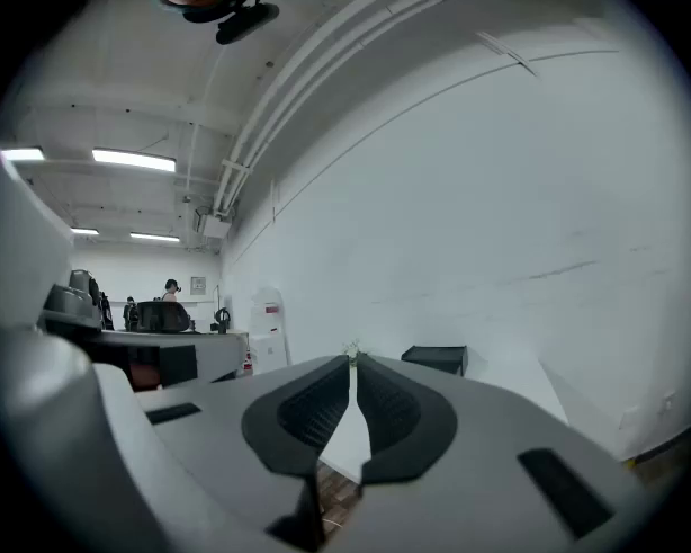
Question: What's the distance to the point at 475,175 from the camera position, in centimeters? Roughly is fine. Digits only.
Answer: 59

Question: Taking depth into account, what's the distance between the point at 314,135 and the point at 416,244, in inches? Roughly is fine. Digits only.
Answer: 66

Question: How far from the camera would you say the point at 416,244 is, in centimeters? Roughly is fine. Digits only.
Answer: 80

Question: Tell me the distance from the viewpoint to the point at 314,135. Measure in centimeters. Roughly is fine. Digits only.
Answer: 151

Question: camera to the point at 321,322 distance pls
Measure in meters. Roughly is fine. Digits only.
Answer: 1.28

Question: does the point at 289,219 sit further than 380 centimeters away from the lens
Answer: Nope.

